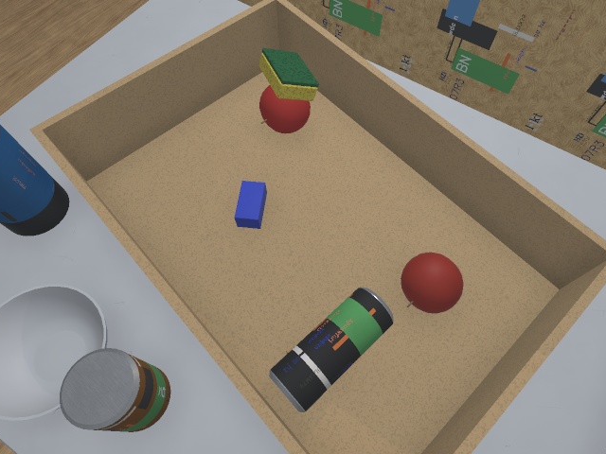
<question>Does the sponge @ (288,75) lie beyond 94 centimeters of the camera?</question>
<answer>no</answer>
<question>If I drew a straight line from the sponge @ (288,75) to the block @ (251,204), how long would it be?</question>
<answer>about 18.4 centimeters</answer>
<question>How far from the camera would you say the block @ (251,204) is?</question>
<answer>about 59.7 centimeters</answer>
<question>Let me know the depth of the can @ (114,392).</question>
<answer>about 41.6 centimeters</answer>
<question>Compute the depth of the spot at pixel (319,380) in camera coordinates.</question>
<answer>about 40.8 centimeters</answer>
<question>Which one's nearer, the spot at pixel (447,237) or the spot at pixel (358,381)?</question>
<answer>the spot at pixel (358,381)</answer>
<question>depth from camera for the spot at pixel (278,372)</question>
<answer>about 41.2 centimeters</answer>
